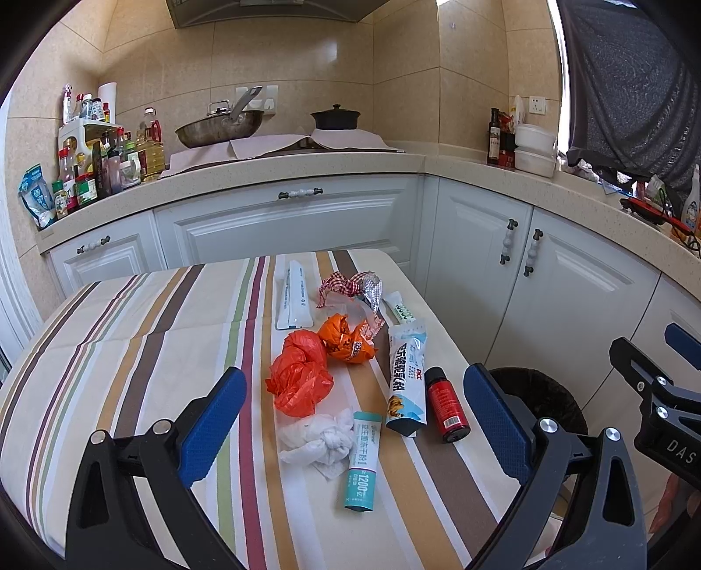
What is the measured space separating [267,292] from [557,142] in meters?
1.19

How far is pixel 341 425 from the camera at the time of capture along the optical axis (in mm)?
177

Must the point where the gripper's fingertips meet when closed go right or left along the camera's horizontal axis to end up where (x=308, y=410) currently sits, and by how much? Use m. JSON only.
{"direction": "left", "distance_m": 0.034}

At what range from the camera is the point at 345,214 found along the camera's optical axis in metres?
0.75

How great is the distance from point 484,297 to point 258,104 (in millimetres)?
1109

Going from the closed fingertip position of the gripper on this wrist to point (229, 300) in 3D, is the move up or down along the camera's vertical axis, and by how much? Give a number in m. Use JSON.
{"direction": "up", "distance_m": 0.027}

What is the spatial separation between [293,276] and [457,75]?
978 millimetres

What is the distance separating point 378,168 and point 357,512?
2.500 feet

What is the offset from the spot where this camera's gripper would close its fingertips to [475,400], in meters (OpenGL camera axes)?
(0.051, -0.009, 0.033)

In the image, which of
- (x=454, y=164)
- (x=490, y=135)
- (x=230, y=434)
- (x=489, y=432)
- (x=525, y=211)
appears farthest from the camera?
(x=490, y=135)

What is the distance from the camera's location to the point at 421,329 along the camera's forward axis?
28.2 centimetres

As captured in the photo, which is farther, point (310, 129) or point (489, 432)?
point (310, 129)

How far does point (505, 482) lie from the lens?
0.14 metres

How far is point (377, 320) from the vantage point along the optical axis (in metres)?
0.32

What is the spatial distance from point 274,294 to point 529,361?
644 millimetres

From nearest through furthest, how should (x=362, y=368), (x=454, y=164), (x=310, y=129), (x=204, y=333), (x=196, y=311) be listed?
(x=362, y=368) < (x=204, y=333) < (x=196, y=311) < (x=454, y=164) < (x=310, y=129)

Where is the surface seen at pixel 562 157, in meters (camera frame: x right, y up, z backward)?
(0.831, 0.548, -0.726)

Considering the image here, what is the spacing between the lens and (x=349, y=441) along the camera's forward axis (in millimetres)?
173

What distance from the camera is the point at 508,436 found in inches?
2.71

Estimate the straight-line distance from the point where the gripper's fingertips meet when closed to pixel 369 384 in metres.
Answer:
0.12

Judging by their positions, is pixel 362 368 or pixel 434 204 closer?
pixel 362 368

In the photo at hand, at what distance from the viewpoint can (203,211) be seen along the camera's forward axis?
56.9 centimetres

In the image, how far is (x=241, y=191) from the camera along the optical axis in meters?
0.59

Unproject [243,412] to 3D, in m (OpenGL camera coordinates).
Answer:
(-0.098, -0.104, -0.207)

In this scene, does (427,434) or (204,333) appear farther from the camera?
(204,333)

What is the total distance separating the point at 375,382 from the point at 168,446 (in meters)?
0.21

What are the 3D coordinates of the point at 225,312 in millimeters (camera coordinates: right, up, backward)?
(-176, -24, -337)
